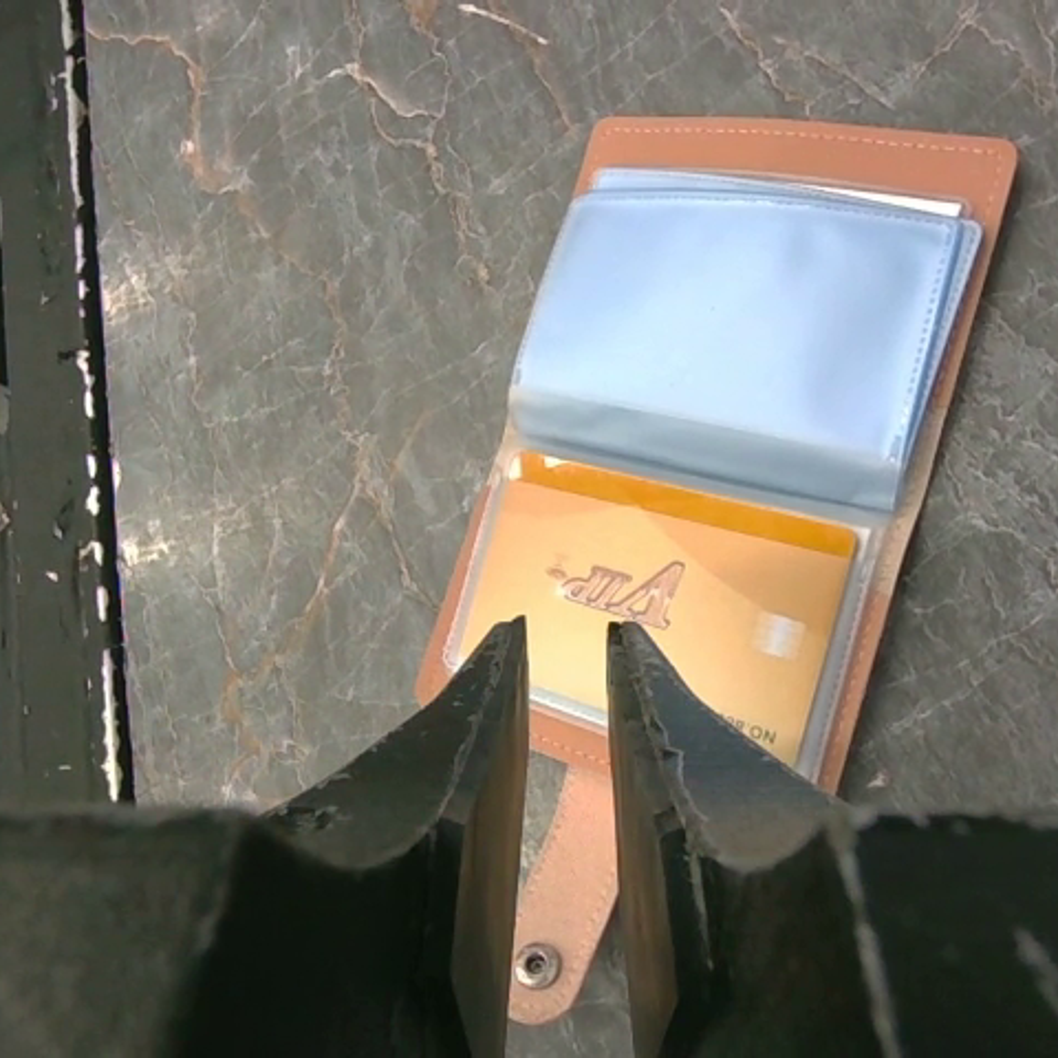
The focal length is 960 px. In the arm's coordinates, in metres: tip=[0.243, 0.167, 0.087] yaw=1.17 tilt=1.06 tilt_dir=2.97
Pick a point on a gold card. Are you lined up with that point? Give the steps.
Gold card: at (616, 545)
Going straight down, the gripper lands at: (695, 644)
Gap right in the image ≈ -0.016 m
Gap up in the image ≈ 0.023 m
Image right, in the arm's axes = (cos(yaw), sin(yaw)) = (cos(1.17), sin(1.17)) = (0.390, 0.921)
Image up, in the arm's axes = (-sin(yaw), cos(yaw)) = (-0.921, 0.390)
Move = gap right * image right + gap up * image up = -0.016 * (0.390, 0.921) + 0.023 * (-0.921, 0.390) = (-0.027, -0.006) m
Goal = tip + move = (0.243, 0.167) + (-0.027, -0.006) = (0.216, 0.161) m
Distance to move = sqrt((-0.027)^2 + (-0.006)^2) = 0.028 m
Lined up (within 0.02 m)? 0.028 >= 0.02, so no
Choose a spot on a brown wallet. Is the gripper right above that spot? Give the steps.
Brown wallet: at (843, 155)
Going straight down, the gripper lands at: (695, 644)
Gap right in the image ≈ 0.038 m
Gap up in the image ≈ 0.110 m
Image right, in the arm's axes = (cos(yaw), sin(yaw)) = (cos(1.17), sin(1.17)) = (0.390, 0.921)
Image up, in the arm's axes = (-sin(yaw), cos(yaw)) = (-0.921, 0.390)
Move = gap right * image right + gap up * image up = 0.038 * (0.390, 0.921) + 0.110 * (-0.921, 0.390) = (-0.086, 0.078) m
Goal = tip + move = (0.243, 0.167) + (-0.086, 0.078) = (0.157, 0.245) m
Distance to move = sqrt((-0.086)^2 + 0.078^2) = 0.116 m
Lined up (within 0.02 m)? 0.116 >= 0.02, so no
